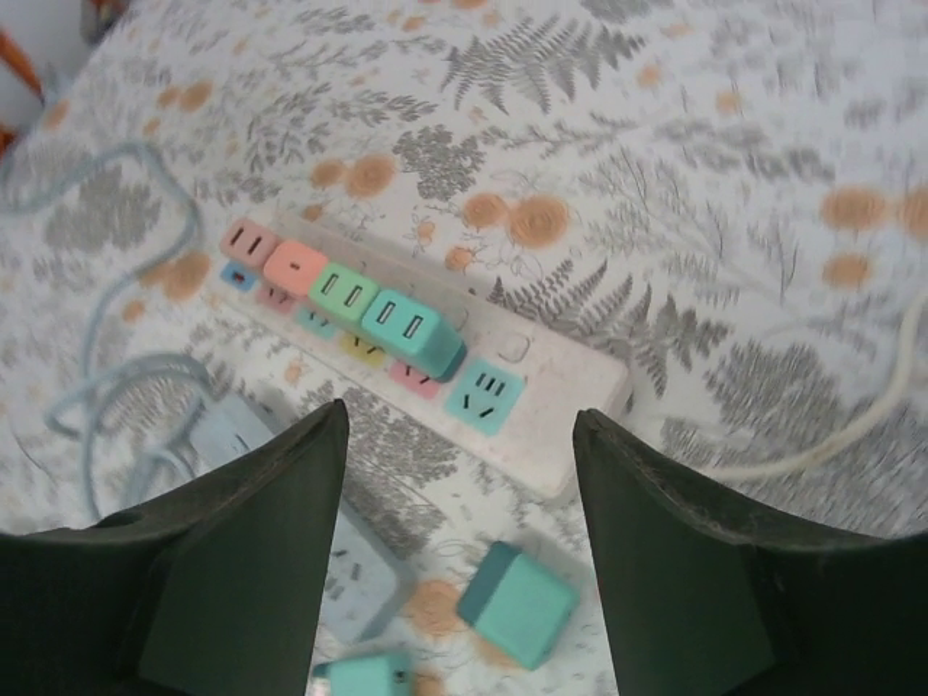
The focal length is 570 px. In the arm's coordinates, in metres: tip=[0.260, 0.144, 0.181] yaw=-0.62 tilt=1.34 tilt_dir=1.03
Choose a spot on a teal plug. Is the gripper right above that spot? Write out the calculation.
Teal plug: pixel (514, 602)
Spot straight below the gripper: (567, 521)
Gap right in the image ≈ -0.023 m
Gap up in the image ≈ -0.038 m
Image right, in the arm's axes = (cos(yaw), sin(yaw)) = (cos(-0.62), sin(-0.62)) = (0.814, -0.581)
Image up, in the arm's axes = (-sin(yaw), cos(yaw)) = (0.581, 0.814)
Move = gap right × image right + gap up × image up = -0.023 × (0.814, -0.581) + (-0.038) × (0.581, 0.814) = (-0.041, -0.018) m
Target = tip + move = (0.260, 0.144) + (-0.041, -0.018) = (0.219, 0.126) m
Distance to move = √((-0.041)² + (-0.018)²) = 0.045 m
Lined up (within 0.02 m)? 0.045 ≥ 0.02, so no
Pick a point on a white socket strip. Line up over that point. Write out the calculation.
White socket strip: pixel (569, 377)
Spot straight below the gripper: (567, 521)
Gap right in the image ≈ 0.011 m
Gap up in the image ≈ 0.066 m
Image right, in the arm's axes = (cos(yaw), sin(yaw)) = (cos(-0.62), sin(-0.62)) = (0.814, -0.581)
Image up, in the arm's axes = (-sin(yaw), cos(yaw)) = (0.581, 0.814)
Move = gap right × image right + gap up × image up = 0.011 × (0.814, -0.581) + 0.066 × (0.581, 0.814) = (0.047, 0.047) m
Target = tip + move = (0.260, 0.144) + (0.047, 0.047) = (0.307, 0.191) m
Distance to move = √(0.047² + 0.047²) = 0.066 m
Lined up before the move (within 0.02 m)? 0.066 ≥ 0.02, so no
